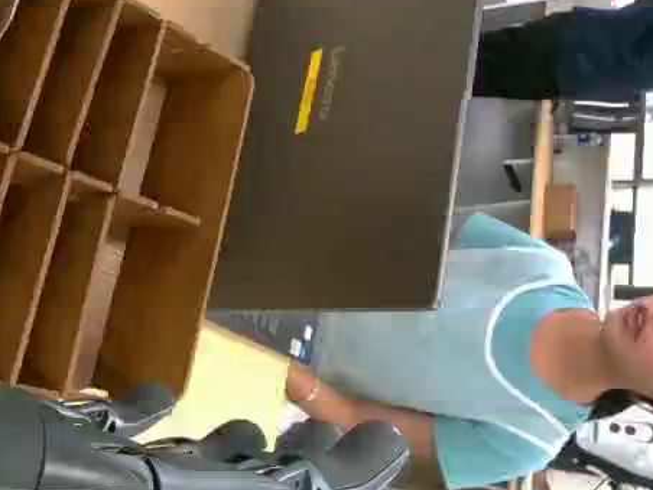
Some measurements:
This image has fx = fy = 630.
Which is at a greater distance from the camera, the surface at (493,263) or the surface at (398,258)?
The surface at (493,263).
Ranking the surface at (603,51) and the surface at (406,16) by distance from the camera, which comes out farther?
The surface at (603,51).
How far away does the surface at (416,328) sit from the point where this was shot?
Approximately 97.7 centimeters.
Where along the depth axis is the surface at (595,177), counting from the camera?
Approximately 310.5 centimeters.
